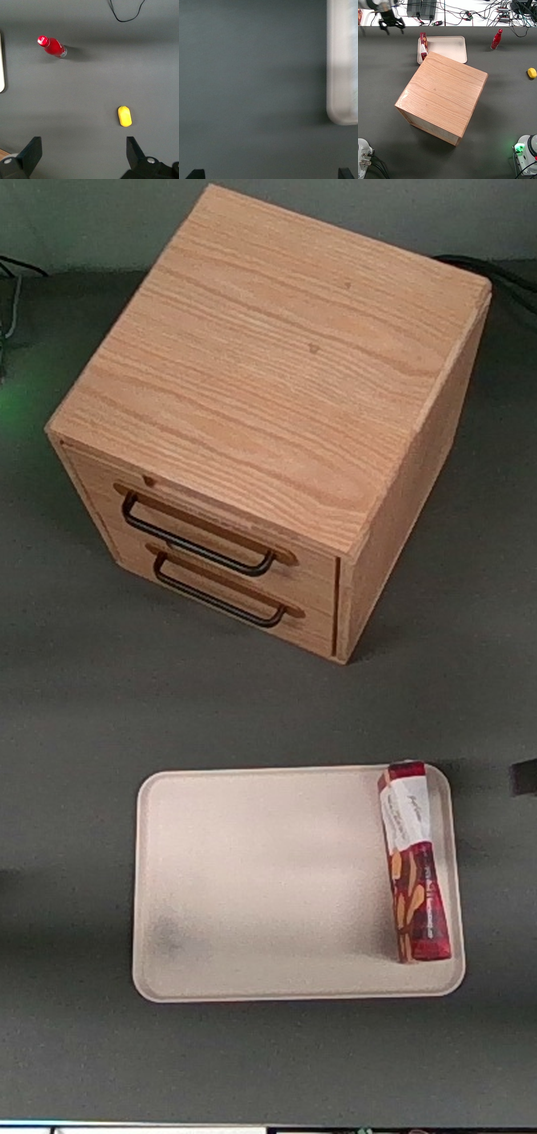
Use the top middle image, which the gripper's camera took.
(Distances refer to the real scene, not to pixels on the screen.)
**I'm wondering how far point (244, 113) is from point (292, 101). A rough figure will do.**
Roughly 0.09 metres.

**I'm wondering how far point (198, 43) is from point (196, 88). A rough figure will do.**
Roughly 0.08 metres.

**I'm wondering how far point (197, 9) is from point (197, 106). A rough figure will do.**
Roughly 0.16 metres.

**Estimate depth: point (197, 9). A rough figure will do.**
Roughly 0.37 metres.

